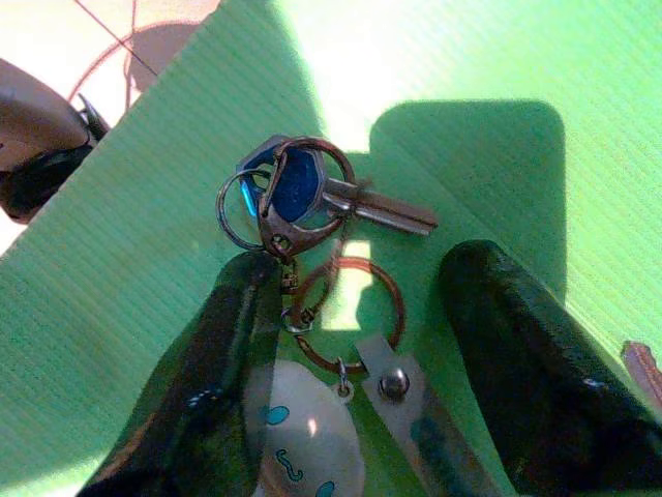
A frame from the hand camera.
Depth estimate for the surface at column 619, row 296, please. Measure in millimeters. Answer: around 104 millimeters
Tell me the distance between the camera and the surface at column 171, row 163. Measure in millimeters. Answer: around 107 millimeters
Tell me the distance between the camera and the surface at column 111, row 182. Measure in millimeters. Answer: around 106 millimeters
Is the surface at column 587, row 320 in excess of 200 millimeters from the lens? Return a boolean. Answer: false
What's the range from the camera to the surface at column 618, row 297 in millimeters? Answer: around 104 millimeters
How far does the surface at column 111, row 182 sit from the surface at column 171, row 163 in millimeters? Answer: around 16 millimeters
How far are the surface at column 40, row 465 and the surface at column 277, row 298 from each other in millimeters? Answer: around 78 millimeters
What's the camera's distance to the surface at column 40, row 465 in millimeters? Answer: around 107 millimeters
